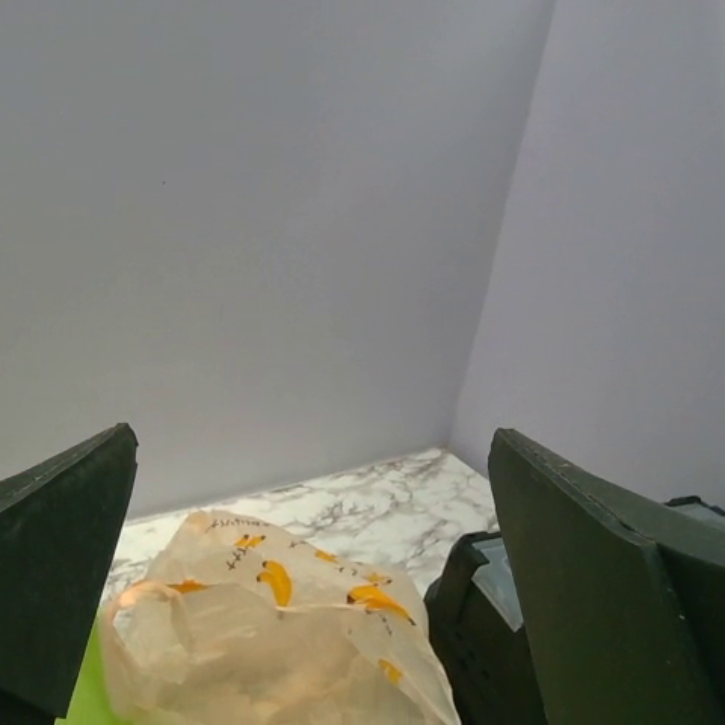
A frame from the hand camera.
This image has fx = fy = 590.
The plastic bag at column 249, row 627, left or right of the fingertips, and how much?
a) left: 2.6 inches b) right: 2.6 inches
a
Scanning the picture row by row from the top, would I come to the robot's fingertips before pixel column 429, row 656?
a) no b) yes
b
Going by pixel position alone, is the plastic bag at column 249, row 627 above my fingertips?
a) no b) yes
a
